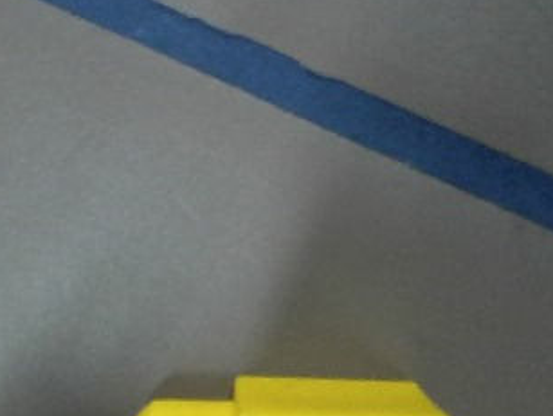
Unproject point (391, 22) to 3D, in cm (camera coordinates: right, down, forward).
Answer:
(2.3, -3.7, 17.3)

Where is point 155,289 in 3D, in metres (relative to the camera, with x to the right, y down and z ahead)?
(-0.025, 0.017, 0.170)

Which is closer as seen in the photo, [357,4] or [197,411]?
[197,411]

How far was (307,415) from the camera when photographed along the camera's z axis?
143 mm

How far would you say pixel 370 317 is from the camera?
0.173 meters

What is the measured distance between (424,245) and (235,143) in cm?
4.4

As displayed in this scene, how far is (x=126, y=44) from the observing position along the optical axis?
169mm

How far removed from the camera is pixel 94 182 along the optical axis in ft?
0.554

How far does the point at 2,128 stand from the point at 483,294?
0.341 ft

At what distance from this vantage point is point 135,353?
169 mm

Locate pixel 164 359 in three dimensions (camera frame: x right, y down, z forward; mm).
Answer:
(-23, 31, 170)

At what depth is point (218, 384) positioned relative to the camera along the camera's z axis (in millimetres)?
171

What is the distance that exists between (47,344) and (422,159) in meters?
0.086

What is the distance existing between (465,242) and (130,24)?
81 mm

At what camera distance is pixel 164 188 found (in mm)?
170

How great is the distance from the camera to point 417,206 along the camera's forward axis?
0.174 meters

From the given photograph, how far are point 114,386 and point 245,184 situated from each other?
5.0 centimetres

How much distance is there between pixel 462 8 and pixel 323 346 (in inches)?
2.89

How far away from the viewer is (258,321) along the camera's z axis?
171 millimetres
